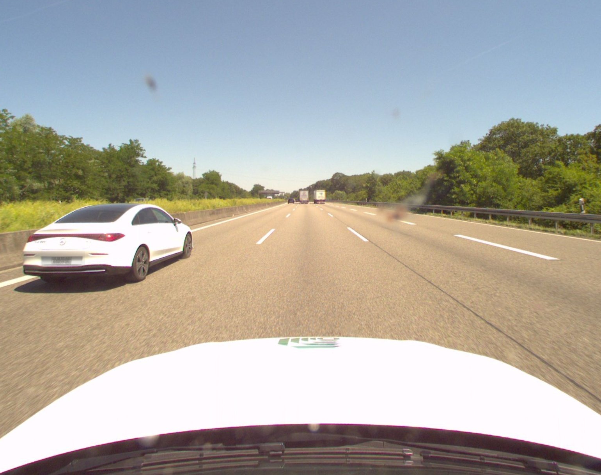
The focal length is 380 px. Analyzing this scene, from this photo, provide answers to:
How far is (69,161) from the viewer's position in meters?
47.6

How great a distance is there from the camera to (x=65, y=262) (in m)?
5.02

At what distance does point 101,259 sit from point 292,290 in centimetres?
300

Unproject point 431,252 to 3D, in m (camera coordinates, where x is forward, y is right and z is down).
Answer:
(10.20, 3.50, 0.37)

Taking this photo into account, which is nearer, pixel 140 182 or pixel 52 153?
pixel 52 153

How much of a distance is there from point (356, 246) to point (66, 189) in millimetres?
49128

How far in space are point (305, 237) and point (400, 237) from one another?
11.7ft

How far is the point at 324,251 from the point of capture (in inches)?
426

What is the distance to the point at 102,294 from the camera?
20.5ft

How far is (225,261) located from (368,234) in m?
7.50

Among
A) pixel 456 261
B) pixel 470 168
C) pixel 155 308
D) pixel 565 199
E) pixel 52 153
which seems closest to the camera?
pixel 155 308

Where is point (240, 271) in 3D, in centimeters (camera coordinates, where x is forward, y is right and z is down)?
(800, -125, 67)

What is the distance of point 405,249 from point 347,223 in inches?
415

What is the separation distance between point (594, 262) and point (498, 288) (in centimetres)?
398

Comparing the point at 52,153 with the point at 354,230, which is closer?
the point at 354,230

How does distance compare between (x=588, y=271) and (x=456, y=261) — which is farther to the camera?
(x=456, y=261)

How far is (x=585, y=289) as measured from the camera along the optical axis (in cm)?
608

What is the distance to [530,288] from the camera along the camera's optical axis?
6.23 m

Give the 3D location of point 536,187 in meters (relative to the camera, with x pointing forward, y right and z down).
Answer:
(22.87, 14.48, -3.08)

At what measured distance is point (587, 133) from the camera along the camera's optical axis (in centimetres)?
6110

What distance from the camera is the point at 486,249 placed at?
415 inches

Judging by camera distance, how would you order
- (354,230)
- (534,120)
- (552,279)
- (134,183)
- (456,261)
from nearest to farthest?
(552,279) → (456,261) → (354,230) → (134,183) → (534,120)

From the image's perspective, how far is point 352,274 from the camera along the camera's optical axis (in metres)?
7.57
